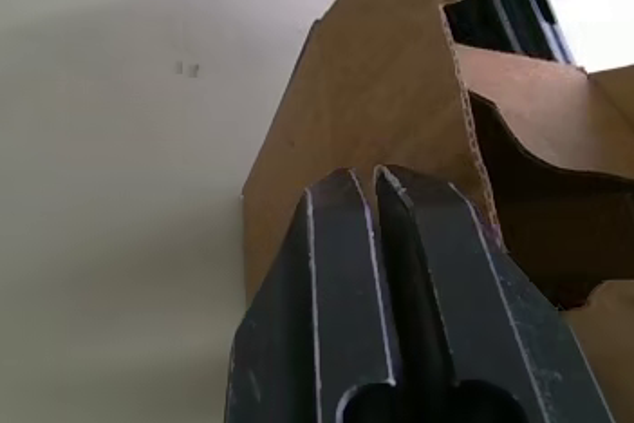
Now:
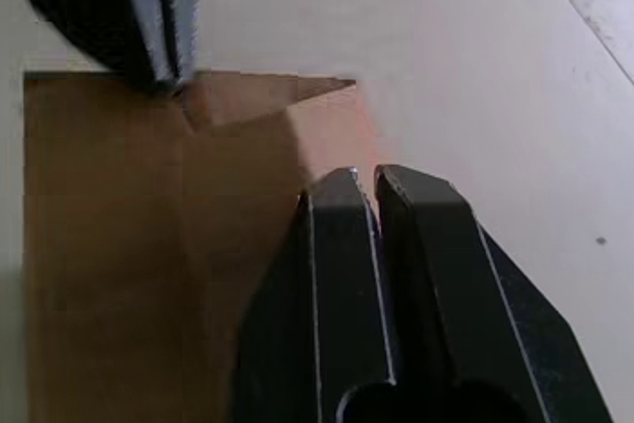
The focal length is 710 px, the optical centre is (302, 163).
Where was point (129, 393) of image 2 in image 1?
hidden
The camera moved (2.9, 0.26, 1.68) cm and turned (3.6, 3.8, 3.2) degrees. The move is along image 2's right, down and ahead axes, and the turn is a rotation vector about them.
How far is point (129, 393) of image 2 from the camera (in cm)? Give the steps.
In image 1: hidden, so can't triangulate
Estimated depth ≈ 9.6 cm
